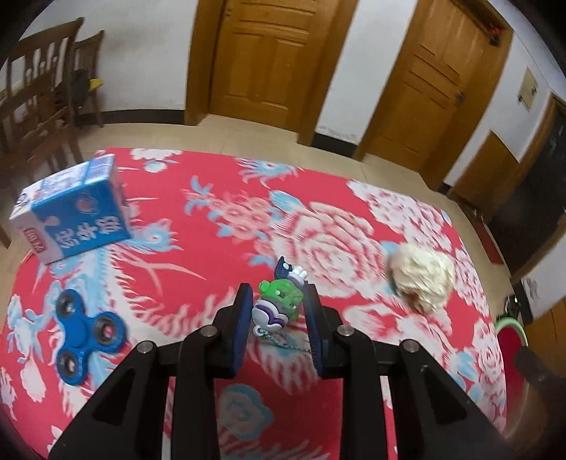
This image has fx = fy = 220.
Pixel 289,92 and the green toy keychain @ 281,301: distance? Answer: 1705 millimetres.
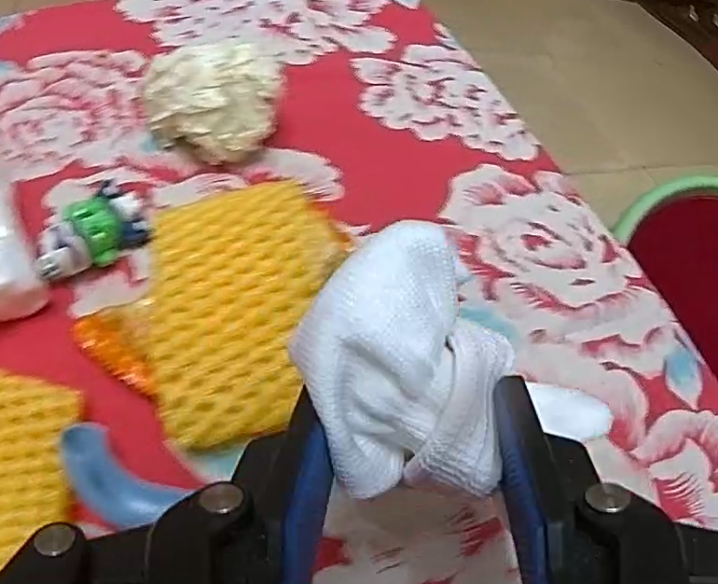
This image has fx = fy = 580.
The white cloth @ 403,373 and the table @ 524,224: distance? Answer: 173 millimetres.
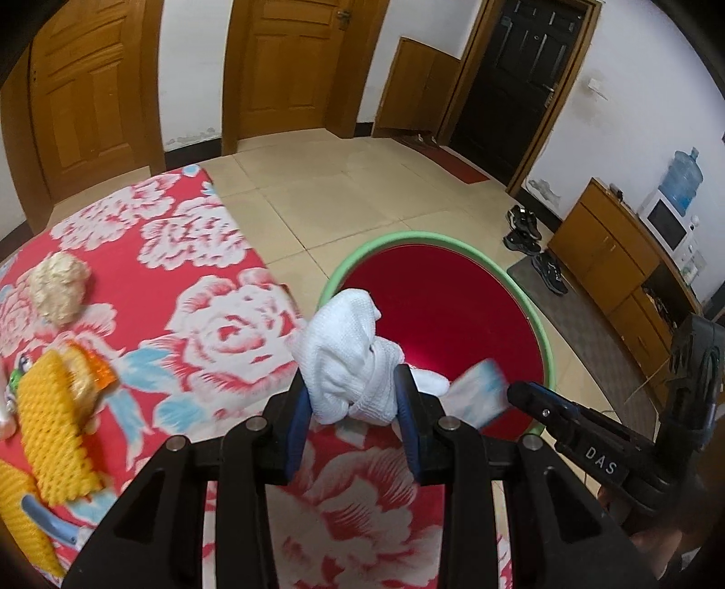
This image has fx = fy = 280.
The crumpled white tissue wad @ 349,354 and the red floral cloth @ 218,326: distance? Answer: 103 millimetres.
